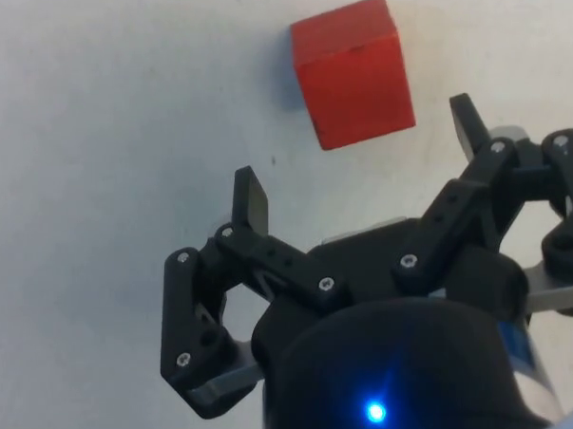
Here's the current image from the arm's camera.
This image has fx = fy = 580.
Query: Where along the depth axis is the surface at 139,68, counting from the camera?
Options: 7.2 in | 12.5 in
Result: 12.5 in
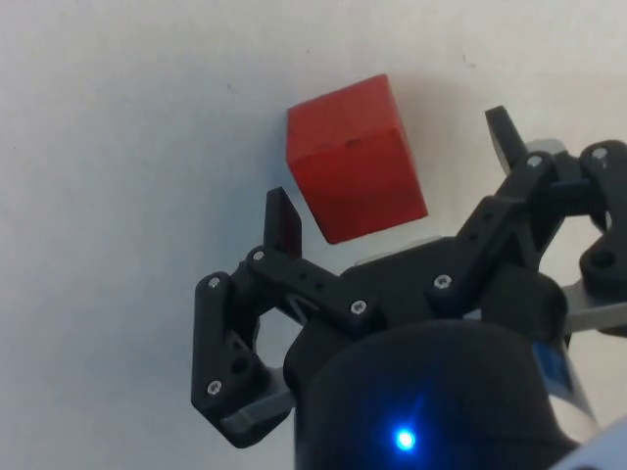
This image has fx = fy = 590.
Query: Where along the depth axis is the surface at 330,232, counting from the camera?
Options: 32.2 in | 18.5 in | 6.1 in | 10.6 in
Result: 10.6 in
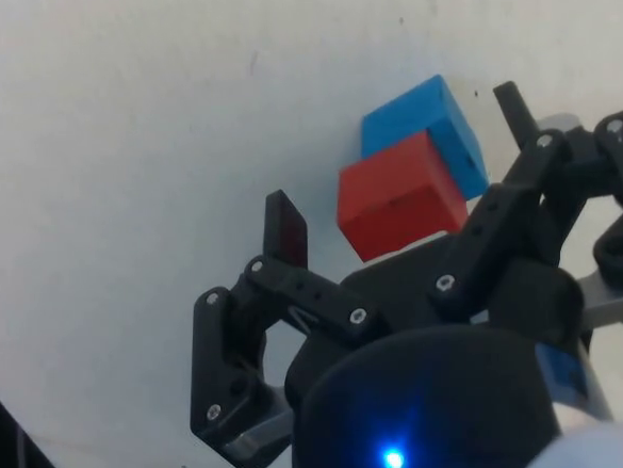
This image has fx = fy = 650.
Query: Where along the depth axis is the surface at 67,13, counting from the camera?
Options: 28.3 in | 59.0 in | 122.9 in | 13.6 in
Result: 13.6 in
